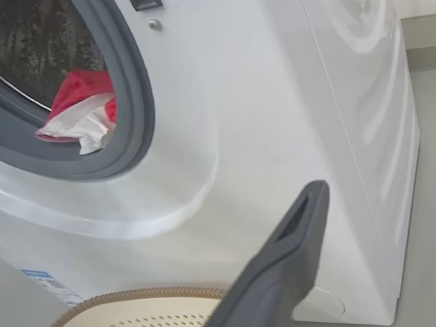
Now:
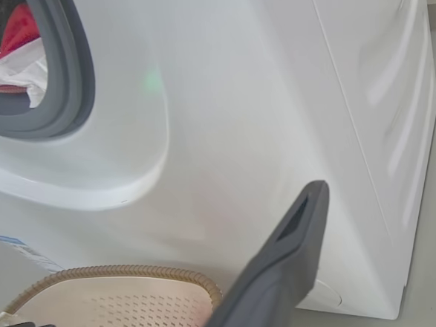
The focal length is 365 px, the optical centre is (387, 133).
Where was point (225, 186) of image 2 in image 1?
[254, 211]
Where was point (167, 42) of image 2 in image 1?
[225, 106]
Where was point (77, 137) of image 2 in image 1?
[131, 175]
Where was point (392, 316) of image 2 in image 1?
[389, 322]
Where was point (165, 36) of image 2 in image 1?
[224, 102]
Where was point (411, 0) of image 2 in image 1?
[393, 49]
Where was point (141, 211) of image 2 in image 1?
[177, 237]
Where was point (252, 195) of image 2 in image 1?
[275, 217]
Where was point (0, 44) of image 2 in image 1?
[52, 103]
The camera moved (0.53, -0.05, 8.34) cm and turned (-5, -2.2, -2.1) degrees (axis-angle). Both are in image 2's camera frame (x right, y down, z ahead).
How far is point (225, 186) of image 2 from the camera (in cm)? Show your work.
In image 1: (254, 211)
Lens distortion: small
Without the rotation = (254, 211) rotated by (5, 2.2, 2.1) degrees = (269, 173)
Disparity in x = 269 - 225 = 44 px
Pixels from centre = 269 - 387 = -118 px
Depth = (focal length · move right - pixels from centre · move ahead) / disparity = (365 · 0.53 - (-118) · 8.34) / 44 = (193.45 - (-984.12)) / 44 = 1177.57 / 44 = 26.8 cm
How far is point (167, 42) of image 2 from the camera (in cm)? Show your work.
In image 1: (225, 106)
Lens distortion: small
Without the rotation = (225, 106) rotated by (5, 2.2, 2.1) degrees = (242, 69)
Disparity in x = 242 - 167 = 75 px
Pixels from centre = 242 - 387 = -145 px
Depth = (focal length · move right - pixels from centre · move ahead) / disparity = (365 · 0.53 - (-145) · 8.34) / 75 = (193.45 - (-1209.3)) / 75 = 1402.75 / 75 = 18.7 cm
